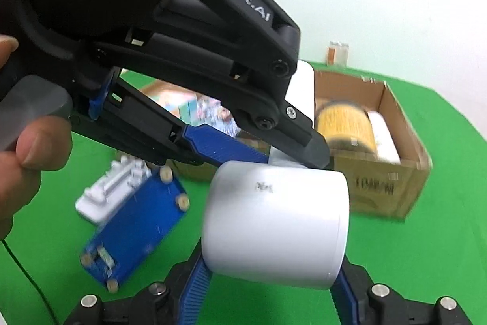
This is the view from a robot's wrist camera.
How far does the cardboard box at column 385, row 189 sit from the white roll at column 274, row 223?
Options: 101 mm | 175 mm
175 mm
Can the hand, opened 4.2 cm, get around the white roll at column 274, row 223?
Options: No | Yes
No
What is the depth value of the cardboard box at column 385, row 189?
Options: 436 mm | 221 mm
221 mm
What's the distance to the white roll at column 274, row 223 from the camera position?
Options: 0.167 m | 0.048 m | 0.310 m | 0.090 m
0.090 m
